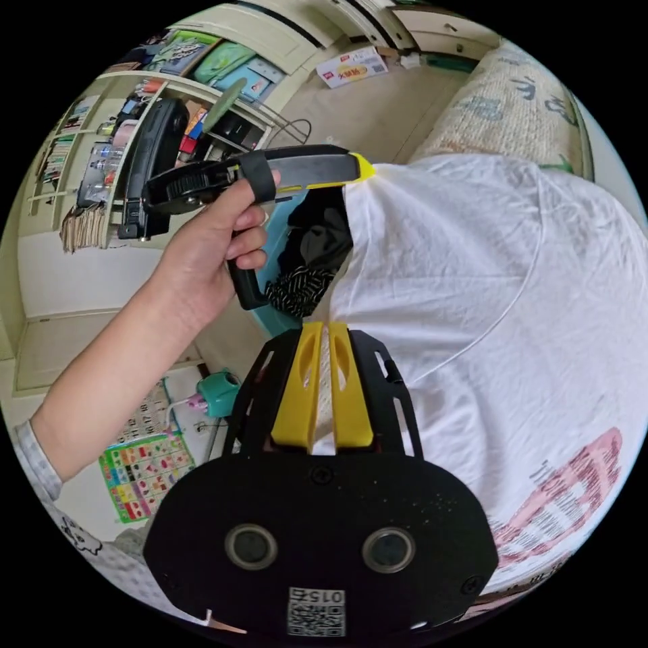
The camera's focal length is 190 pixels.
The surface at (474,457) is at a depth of 7.4 inches.
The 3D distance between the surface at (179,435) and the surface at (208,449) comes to 10.6 inches.
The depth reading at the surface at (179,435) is 44.5 inches.
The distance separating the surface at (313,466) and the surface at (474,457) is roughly 11.8 inches.
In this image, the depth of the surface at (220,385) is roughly 51.0 inches.
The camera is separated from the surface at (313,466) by 1.9 inches.
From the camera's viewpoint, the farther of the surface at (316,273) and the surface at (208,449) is the surface at (208,449).
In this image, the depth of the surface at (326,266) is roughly 23.1 inches.
